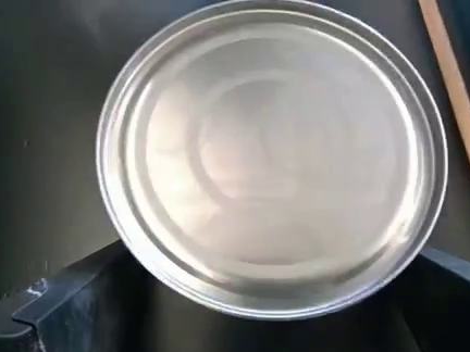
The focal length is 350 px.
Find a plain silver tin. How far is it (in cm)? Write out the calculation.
Pixel: (272, 150)
Endpoints: (97, 160), (446, 160)
Apparent size = 446 - 97 = 349 px
True size ≈ 8.3 cm
Distance = focal length × true size / apparent size = 350 × 8.3 / 349 = 8.3 cm
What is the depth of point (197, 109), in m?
0.09
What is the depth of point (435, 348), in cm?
8.4
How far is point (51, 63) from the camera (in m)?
0.14
